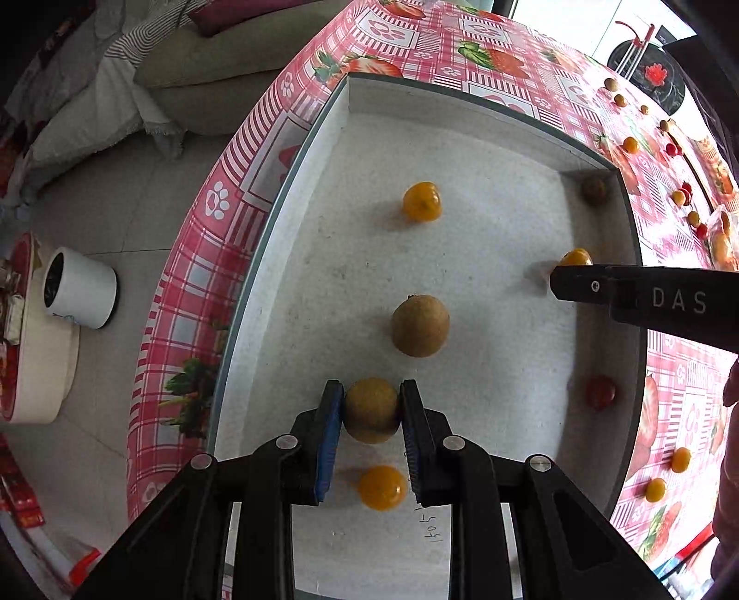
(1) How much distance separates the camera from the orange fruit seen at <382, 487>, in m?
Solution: Its depth is about 0.105 m.
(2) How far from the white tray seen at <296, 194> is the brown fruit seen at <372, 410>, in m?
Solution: It's about 0.107 m.
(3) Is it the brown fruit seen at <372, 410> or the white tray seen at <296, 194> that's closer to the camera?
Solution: Closer: the brown fruit
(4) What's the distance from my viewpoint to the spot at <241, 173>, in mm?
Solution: Approximately 125 mm.
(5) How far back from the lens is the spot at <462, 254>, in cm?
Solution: Approximately 14.5 cm.
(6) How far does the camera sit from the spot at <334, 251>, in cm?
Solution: Roughly 14.4 cm.
